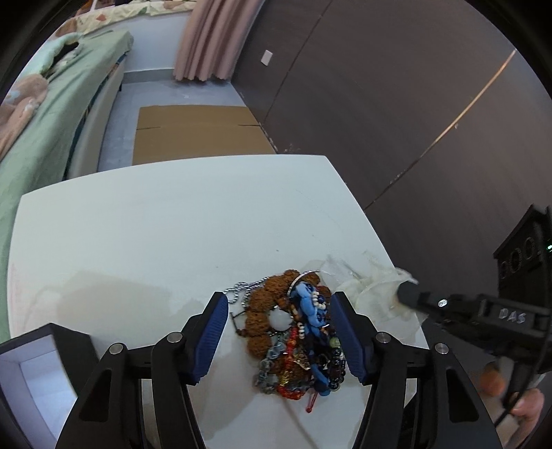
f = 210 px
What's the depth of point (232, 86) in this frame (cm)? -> 125.3cm
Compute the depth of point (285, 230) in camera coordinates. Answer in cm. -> 21.5cm
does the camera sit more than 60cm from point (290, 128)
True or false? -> true
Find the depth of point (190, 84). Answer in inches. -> 43.4in
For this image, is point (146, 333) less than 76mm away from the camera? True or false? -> false
